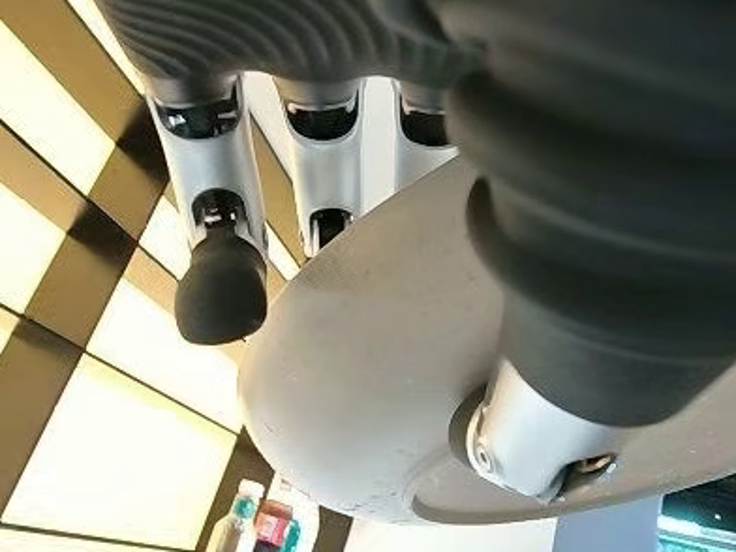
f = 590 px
Pixel (629,457) lies at roughly 0.18 m from the camera.
The distance between the lens and pixel (464,145) is 0.07 m.
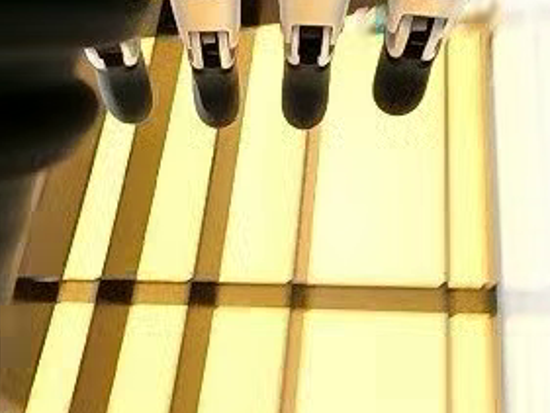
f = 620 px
Pixel (406,49) lies at roughly 0.17 m from the camera.
The distance between the lens and pixel (325,251) is 0.88 m.
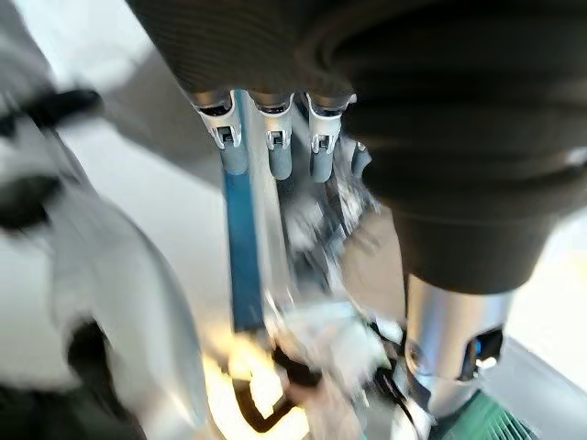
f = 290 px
Pixel (232,279) lies at roughly 0.42 m from the camera.
The distance between the lens and pixel (497,290) is 0.06 m.
